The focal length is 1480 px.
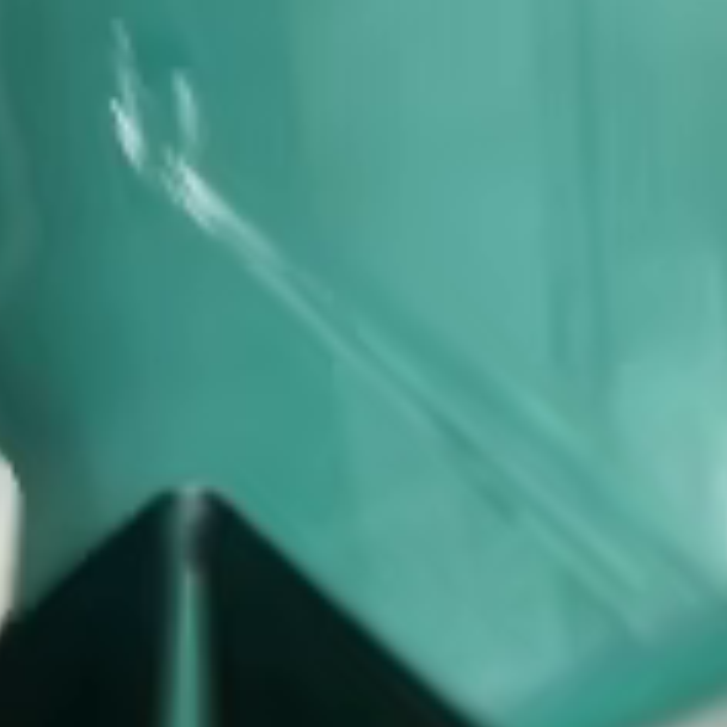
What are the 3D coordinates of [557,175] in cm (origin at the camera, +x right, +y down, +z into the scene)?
(4.4, -4.3, 34.0)

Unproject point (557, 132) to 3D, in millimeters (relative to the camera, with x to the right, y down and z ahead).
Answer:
(43, -52, 335)

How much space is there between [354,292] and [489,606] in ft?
0.330

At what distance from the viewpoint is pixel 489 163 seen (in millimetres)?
330

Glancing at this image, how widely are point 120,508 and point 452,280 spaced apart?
0.297 feet

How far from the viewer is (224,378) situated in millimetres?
324

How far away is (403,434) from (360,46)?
0.095m

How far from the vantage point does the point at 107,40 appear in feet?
0.917

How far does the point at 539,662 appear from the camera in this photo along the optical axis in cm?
39.8

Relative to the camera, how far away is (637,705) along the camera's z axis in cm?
42.0

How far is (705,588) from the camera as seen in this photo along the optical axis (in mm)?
413

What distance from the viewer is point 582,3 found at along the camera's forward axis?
0.324 metres

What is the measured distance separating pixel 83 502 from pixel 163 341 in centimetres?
4.0

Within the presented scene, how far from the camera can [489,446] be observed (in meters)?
0.363

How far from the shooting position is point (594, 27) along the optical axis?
32.8 cm

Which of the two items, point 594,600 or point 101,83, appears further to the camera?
point 594,600

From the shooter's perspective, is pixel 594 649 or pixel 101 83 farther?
pixel 594 649

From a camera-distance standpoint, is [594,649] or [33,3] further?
[594,649]

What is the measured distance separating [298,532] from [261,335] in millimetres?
53

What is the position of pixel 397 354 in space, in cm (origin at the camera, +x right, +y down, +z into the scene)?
(0.8, -0.2, 34.1)
